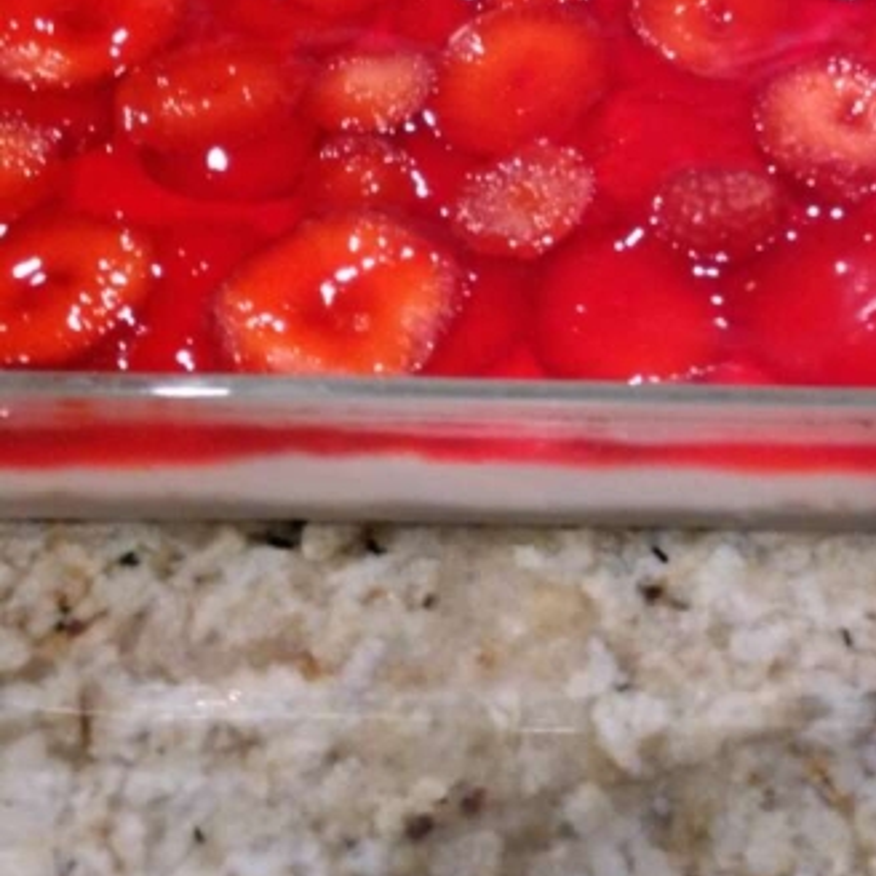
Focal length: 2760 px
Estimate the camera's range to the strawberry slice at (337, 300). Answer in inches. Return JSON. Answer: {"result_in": 18.8}
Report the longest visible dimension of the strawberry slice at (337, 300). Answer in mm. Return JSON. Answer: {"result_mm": 42}
